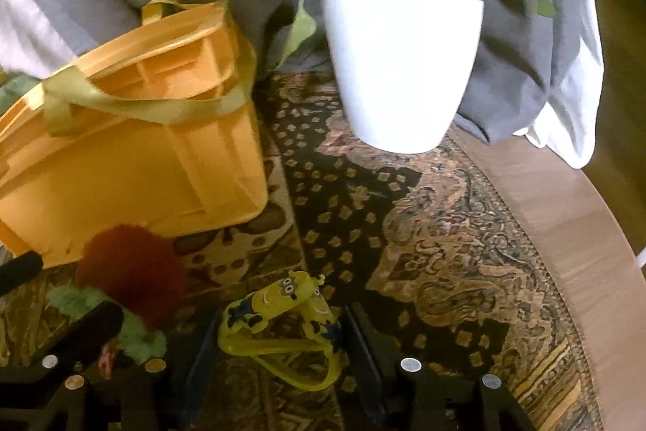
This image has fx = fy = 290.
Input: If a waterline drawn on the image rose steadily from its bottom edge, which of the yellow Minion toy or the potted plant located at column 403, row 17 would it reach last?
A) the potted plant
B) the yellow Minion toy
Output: A
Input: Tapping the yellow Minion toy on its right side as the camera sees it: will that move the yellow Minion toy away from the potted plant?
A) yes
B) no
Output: A
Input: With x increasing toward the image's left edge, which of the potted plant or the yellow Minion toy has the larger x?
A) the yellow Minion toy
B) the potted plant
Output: A
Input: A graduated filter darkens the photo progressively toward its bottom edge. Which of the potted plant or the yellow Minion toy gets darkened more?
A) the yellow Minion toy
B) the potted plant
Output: A
